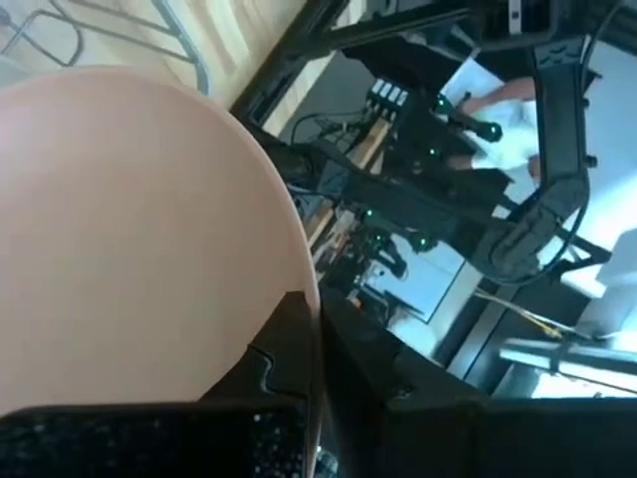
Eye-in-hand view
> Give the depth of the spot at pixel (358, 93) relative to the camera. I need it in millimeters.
It's roughly 2189 millimeters from the lens.
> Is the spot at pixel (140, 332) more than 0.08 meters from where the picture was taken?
yes
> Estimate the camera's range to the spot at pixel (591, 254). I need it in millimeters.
Roughly 1834 millimeters from the viewpoint.
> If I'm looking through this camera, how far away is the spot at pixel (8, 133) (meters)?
I'd estimate 0.127 meters.
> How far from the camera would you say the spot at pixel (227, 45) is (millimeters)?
The depth is 491 millimeters.
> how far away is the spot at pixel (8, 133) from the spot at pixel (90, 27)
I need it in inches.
Estimated: 9.8 inches.
